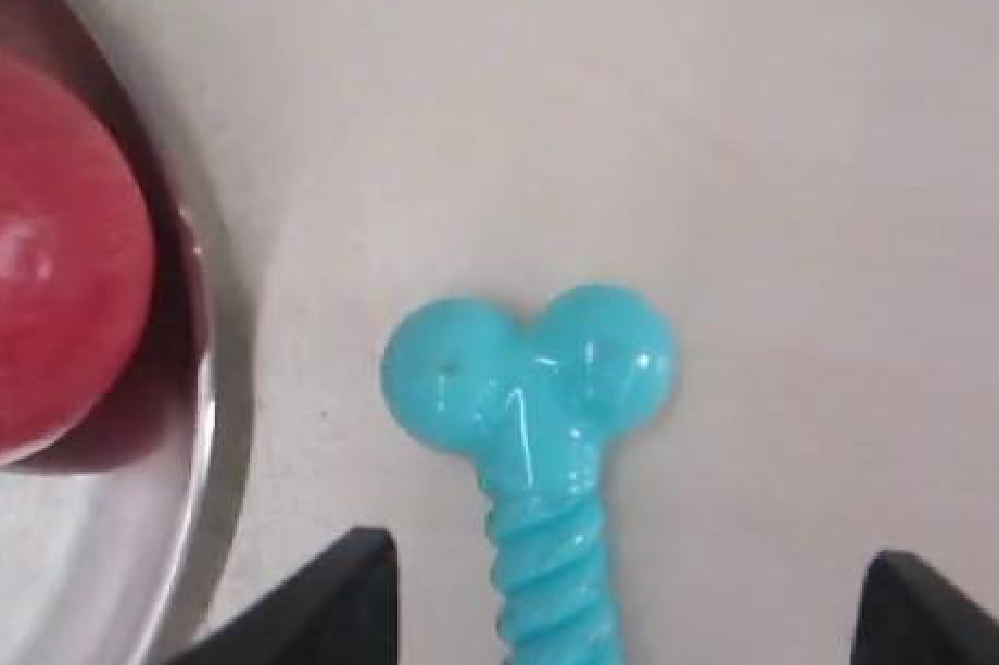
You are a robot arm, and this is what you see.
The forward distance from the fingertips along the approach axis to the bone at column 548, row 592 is 0.081 m.
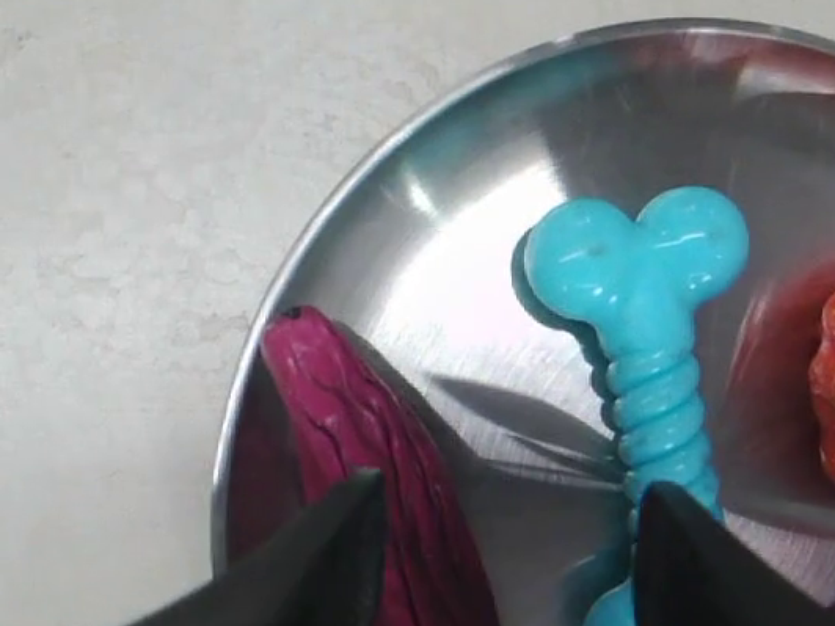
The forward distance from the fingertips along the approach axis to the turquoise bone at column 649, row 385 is 0.081 m.
